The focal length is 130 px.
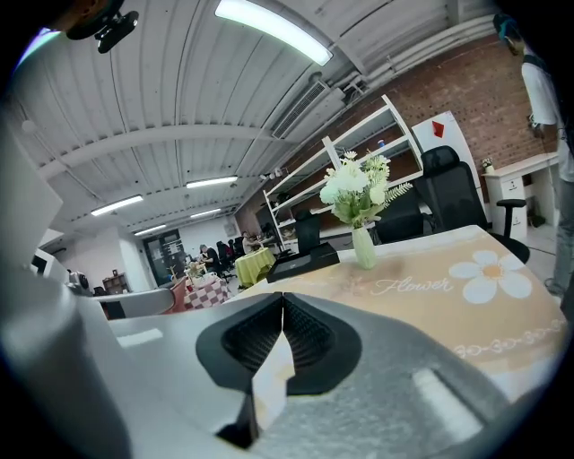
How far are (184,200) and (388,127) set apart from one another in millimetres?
5262

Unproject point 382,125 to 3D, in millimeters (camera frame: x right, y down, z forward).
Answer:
(1437, -1483, 1460)

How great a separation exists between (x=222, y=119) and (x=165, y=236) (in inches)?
193.61

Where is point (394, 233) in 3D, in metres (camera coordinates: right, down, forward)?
(1.118, 0.071, 1.165)

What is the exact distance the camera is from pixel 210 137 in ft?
5.794

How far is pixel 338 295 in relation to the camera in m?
0.298

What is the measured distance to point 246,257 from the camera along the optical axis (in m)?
2.045

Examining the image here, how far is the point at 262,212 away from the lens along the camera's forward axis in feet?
13.900

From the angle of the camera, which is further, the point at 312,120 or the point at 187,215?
the point at 187,215

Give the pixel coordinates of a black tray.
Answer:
(300, 263)

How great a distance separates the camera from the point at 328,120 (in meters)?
2.076

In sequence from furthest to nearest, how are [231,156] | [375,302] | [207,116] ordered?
[231,156] > [207,116] > [375,302]

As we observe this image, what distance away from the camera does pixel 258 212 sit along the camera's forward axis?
4.393m

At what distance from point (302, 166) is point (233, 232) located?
3.861m

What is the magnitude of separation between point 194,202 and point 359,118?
508.9cm

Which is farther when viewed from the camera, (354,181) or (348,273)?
(348,273)

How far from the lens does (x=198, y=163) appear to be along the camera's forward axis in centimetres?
251.8

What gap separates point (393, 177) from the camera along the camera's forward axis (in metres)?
1.714
